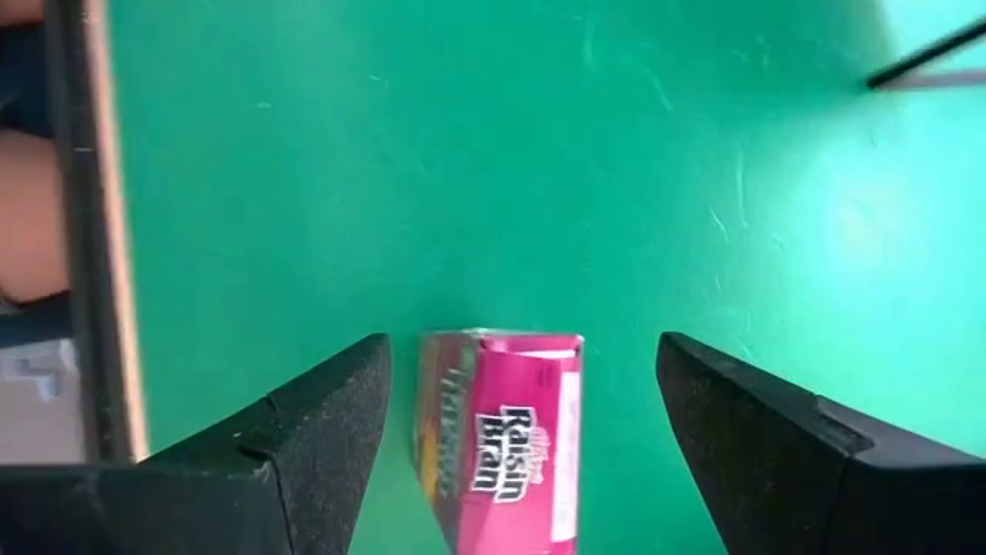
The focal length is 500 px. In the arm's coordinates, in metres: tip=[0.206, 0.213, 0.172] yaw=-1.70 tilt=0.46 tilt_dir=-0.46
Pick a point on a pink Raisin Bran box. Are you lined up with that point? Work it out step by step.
Pink Raisin Bran box: pixel (501, 376)
Spot straight below the gripper: (496, 342)
Offset right in the picture ≈ 0.001 m
Offset up in the picture ≈ -0.011 m
Picture right, in the arm's axes = (cos(yaw), sin(yaw)) = (cos(-1.70), sin(-1.70)) = (-0.129, -0.992)
Picture up, in the arm's axes = (-sin(yaw), cos(yaw)) = (0.992, -0.129)
Move = offset right × picture right + offset up × picture up = 0.001 × (-0.129, -0.992) + (-0.011) × (0.992, -0.129) = (-0.011, 0.000) m
Goal = tip + move = (0.206, 0.213) + (-0.011, 0.000) = (0.195, 0.213) m
Distance to move = √((-0.011)² + 0.000²) = 0.011 m
Lined up (within 0.02 m)? 0.011 < 0.02, so yes
